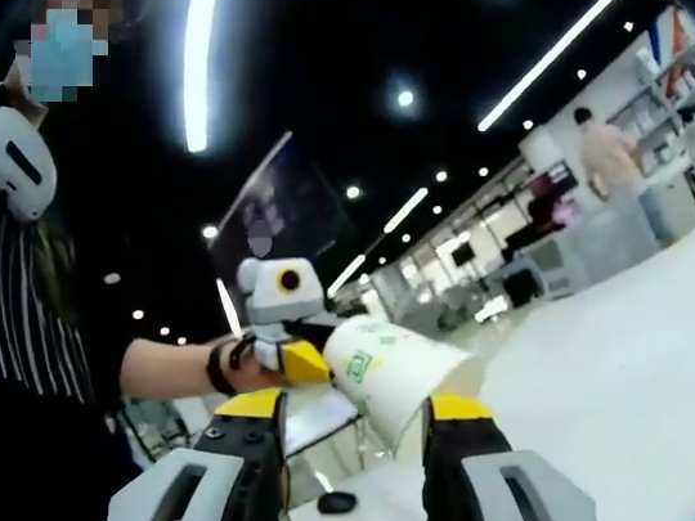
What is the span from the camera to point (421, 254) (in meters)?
5.51

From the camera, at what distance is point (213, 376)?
0.950 feet

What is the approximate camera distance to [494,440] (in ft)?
0.21

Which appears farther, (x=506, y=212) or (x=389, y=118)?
(x=506, y=212)

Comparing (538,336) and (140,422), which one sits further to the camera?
(140,422)

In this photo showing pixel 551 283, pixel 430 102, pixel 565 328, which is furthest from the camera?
pixel 430 102

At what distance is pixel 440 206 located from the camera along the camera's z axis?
5.36m

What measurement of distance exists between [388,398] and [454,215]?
18.683 ft

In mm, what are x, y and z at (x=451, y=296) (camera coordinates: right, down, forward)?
(1983, 677, 4944)

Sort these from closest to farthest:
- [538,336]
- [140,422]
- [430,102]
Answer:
1. [538,336]
2. [430,102]
3. [140,422]

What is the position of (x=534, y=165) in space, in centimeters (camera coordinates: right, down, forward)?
(340.7, -179.8, 393.6)

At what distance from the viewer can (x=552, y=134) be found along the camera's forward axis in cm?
345.3

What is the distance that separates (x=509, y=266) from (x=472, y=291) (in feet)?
2.97

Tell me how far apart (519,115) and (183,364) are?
5210 millimetres

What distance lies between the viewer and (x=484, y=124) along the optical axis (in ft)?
9.80

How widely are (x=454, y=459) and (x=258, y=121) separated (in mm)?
2567

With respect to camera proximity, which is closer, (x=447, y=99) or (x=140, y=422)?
(x=447, y=99)

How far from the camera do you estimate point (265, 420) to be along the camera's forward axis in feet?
0.26

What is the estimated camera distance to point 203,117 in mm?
1369

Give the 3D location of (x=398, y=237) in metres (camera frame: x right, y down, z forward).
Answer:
(1.068, -0.491, 5.678)

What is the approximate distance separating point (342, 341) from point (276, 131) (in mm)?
2590

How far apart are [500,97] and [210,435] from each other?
423.2 cm

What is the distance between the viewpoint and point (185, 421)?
399.9 cm
